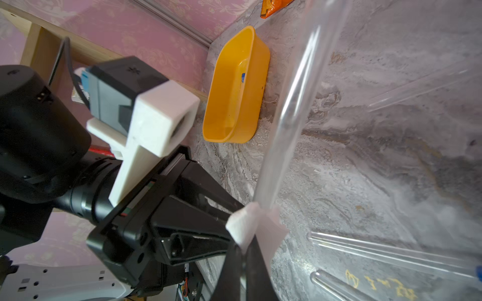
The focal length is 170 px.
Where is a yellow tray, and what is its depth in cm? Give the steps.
Pixel: (238, 117)
Opposite edges: (226, 141), (250, 26)
Apparent span = √((250 − 226)² + (141 − 26)²) = 117 px
True span ≈ 23.2 cm
Distance = focal length × true span ÷ apparent span = 170 × 23.2 ÷ 117 = 33.7 cm
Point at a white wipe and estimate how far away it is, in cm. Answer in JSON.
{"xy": [251, 221], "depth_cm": 8.4}
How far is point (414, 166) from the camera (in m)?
0.170
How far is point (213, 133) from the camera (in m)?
0.447
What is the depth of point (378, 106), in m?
0.204
